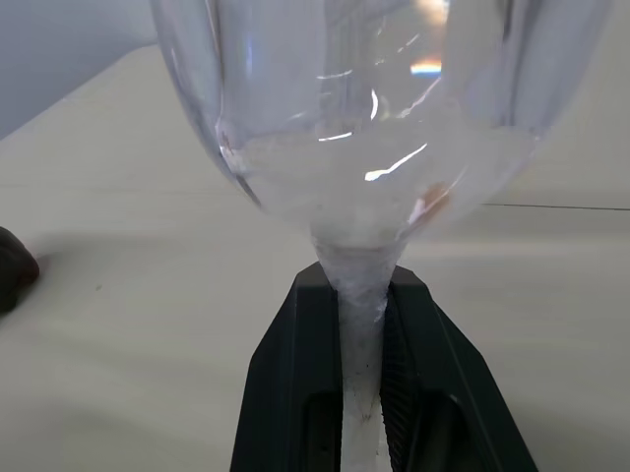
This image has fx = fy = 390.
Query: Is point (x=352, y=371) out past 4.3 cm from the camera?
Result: yep
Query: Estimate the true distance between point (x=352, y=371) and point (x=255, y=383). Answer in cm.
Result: 2.3 cm
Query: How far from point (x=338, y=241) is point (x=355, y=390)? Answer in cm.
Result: 3.1 cm
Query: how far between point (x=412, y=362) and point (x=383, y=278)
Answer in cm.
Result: 1.7 cm
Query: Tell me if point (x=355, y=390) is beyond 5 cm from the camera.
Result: yep
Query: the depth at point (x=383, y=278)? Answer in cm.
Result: 7.4 cm
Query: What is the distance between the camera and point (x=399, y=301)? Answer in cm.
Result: 7.1 cm
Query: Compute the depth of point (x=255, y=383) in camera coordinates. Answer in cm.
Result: 6.2 cm
